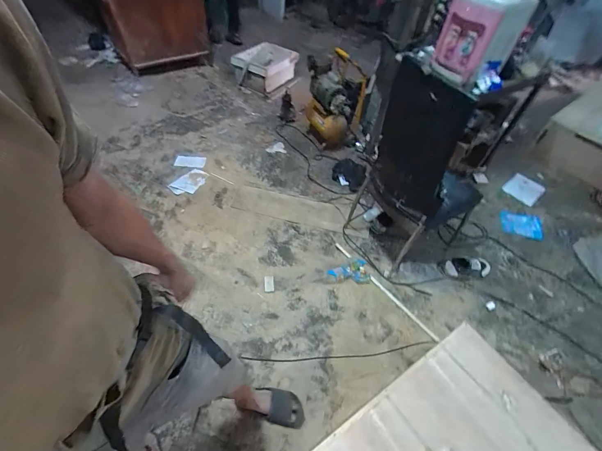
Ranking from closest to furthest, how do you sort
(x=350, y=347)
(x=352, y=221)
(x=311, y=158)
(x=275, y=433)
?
(x=275, y=433) → (x=350, y=347) → (x=352, y=221) → (x=311, y=158)

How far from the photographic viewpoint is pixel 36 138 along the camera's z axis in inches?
6.79

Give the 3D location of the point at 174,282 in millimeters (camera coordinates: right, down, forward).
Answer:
(-254, 114, 594)

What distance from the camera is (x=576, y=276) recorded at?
5.394 feet

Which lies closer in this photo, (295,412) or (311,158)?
(295,412)

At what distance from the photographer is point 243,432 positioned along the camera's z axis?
1.103 m

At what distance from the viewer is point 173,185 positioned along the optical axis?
77.05 inches

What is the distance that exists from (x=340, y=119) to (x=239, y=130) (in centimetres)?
81.7

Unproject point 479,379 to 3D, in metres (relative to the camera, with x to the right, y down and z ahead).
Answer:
(0.595, 0.513, 0.989)

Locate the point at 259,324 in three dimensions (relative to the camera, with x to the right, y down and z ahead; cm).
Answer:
(-19.2, 46.4, 138.3)

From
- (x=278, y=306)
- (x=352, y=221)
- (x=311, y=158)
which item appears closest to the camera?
(x=278, y=306)

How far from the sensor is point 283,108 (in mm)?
2507

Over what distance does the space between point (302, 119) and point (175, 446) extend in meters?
2.190

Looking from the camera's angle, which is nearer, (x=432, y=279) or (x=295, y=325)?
(x=295, y=325)

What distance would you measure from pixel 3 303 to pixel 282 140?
2331 mm

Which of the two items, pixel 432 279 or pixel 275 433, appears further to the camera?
pixel 432 279

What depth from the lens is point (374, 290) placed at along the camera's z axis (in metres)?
1.506

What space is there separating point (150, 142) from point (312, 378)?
2.043 meters

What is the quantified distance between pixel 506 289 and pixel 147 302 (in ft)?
5.632

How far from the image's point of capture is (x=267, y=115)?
8.396ft

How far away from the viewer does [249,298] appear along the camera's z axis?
1457 millimetres

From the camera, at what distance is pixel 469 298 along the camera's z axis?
151.6 cm

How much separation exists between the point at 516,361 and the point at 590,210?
1.345m
